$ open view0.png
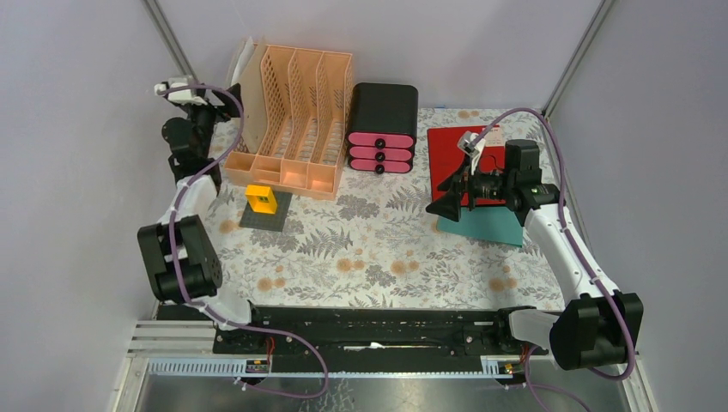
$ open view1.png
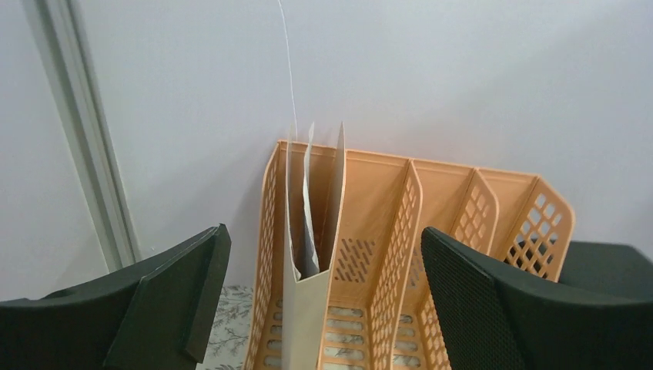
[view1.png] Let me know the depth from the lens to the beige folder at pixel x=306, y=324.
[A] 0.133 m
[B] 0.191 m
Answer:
B
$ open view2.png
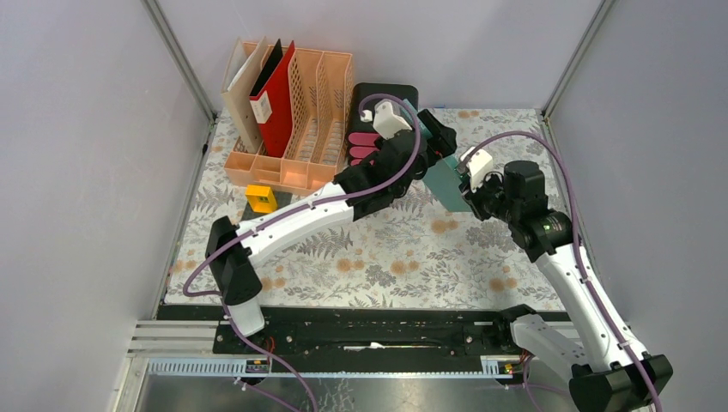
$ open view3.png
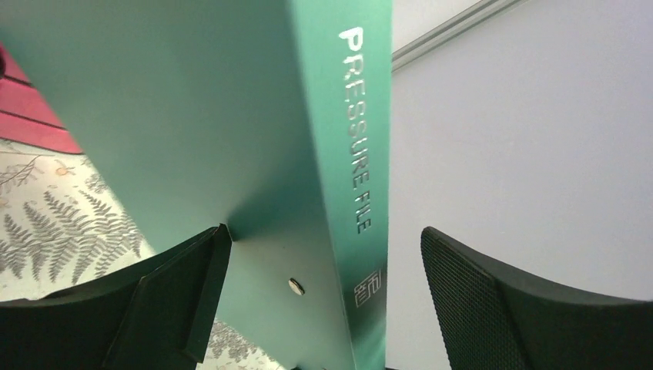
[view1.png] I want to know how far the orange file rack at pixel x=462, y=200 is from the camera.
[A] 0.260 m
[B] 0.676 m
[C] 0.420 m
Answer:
C
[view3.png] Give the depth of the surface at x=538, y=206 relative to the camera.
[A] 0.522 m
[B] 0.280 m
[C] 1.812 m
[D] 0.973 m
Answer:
A
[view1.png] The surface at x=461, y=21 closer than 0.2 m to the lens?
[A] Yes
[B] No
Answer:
B
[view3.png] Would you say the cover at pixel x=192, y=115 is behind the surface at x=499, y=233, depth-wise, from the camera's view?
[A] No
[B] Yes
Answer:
A
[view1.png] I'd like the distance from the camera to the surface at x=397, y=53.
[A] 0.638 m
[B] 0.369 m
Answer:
B
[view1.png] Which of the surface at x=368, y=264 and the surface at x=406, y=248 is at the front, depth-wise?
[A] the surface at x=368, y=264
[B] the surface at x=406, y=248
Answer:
B
